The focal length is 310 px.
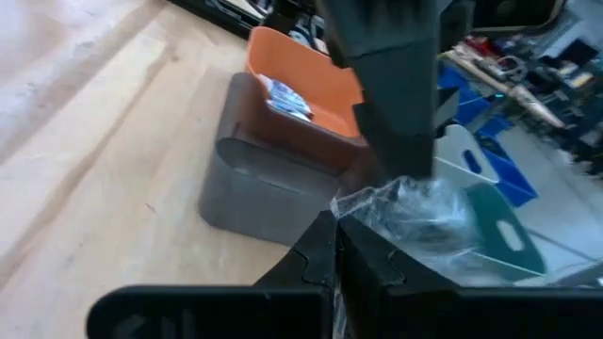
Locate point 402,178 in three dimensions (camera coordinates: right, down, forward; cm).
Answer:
(4.3, 0.3, 13.1)

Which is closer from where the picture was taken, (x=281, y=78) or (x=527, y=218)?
(x=281, y=78)

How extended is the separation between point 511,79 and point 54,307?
290.3 centimetres

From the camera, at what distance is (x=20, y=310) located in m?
0.173

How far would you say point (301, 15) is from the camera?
52.7cm

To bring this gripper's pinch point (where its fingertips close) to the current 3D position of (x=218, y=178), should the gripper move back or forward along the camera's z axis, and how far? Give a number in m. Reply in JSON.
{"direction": "forward", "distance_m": 0.114}

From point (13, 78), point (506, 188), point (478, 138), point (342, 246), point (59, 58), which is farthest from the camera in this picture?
point (478, 138)

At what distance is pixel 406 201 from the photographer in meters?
0.125

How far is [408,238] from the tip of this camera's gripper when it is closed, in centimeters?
3.6

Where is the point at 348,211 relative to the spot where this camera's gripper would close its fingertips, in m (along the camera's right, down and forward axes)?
(0.006, -0.004, 0.003)

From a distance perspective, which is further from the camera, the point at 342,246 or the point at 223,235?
the point at 223,235

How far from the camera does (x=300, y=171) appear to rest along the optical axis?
37.1 cm

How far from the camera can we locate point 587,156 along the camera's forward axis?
4.090 meters

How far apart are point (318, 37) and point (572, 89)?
495.8cm

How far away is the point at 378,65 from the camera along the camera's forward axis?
10.8cm

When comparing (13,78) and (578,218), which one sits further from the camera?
(578,218)

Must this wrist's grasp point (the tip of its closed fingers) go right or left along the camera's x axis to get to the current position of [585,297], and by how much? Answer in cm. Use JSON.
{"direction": "right", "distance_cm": 2.1}

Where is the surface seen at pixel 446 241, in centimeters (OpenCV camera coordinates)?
(6.0, 3.0, 12.7)

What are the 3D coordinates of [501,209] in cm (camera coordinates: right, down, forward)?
(27.4, 5.4, 41.8)

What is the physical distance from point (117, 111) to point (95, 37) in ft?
0.405

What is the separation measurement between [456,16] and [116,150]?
27.9 centimetres

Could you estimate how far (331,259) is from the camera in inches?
2.74

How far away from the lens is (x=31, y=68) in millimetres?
280

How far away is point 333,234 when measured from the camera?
8.4 cm

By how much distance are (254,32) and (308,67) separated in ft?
0.323

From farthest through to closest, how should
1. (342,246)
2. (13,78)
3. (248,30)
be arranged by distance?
(248,30) → (13,78) → (342,246)

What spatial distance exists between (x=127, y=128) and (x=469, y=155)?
496mm
